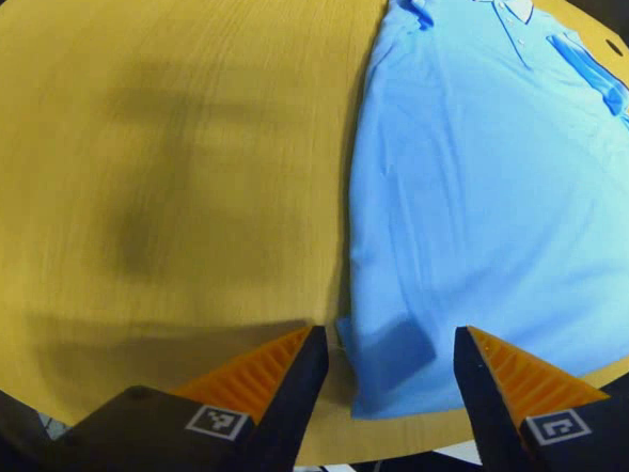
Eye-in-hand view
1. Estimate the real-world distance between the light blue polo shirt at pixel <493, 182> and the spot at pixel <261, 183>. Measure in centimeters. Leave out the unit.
14.5
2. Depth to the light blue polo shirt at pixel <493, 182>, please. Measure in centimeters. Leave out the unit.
19.5
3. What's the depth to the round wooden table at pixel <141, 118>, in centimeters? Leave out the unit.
15.8
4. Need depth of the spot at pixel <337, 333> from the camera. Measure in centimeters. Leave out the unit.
15.2
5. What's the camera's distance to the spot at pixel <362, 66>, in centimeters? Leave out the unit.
20.2
